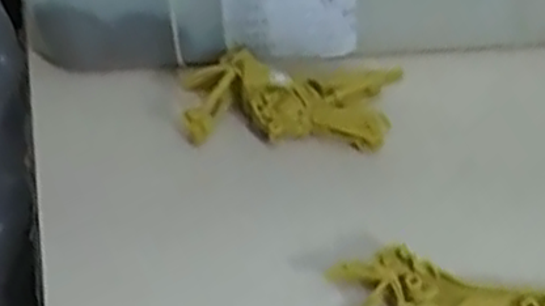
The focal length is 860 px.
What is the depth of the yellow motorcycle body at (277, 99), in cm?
42.3
